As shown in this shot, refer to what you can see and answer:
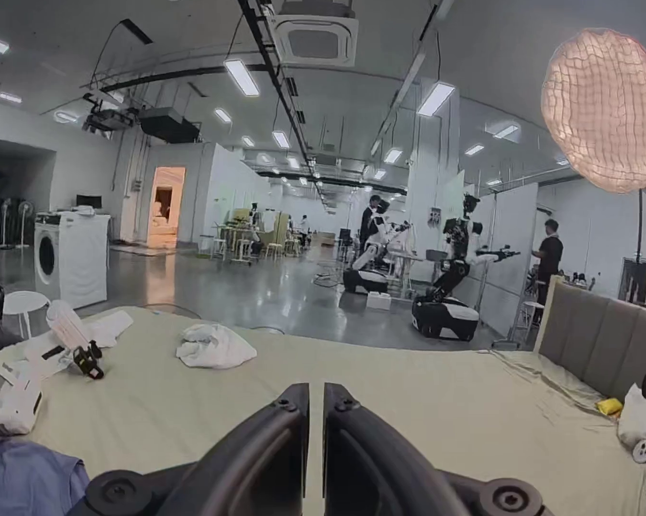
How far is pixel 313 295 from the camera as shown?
3836 millimetres

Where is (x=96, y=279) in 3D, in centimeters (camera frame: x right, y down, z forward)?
(-203.9, 16.5, 188.1)

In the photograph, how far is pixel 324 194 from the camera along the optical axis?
706.4 centimetres

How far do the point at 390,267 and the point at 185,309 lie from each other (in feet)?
10.41

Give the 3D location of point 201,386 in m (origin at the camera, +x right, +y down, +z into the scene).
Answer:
(-0.292, 0.307, 0.561)

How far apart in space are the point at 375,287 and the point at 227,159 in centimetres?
529.9

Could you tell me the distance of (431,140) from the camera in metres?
5.63

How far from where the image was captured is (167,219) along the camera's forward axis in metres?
6.46

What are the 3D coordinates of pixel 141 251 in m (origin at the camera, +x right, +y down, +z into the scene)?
(-4.104, -0.208, 5.263)

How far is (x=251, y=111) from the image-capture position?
20.956ft

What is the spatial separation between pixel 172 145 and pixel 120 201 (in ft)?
6.68

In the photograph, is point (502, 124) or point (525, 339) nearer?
point (525, 339)

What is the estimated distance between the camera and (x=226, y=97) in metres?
5.93

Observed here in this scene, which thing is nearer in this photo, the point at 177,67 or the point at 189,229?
the point at 177,67

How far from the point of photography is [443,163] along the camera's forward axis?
5.58m

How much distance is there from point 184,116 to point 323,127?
3.85m

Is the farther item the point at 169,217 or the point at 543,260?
the point at 169,217

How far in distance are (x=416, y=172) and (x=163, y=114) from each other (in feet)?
19.39

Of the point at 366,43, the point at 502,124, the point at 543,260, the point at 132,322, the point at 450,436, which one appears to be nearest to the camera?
the point at 450,436

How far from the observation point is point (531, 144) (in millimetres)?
5603

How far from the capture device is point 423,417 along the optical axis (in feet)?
1.80

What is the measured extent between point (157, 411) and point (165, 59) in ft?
20.81

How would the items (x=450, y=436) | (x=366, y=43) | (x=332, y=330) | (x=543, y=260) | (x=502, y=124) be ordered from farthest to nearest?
(x=502, y=124) > (x=366, y=43) > (x=543, y=260) > (x=332, y=330) > (x=450, y=436)
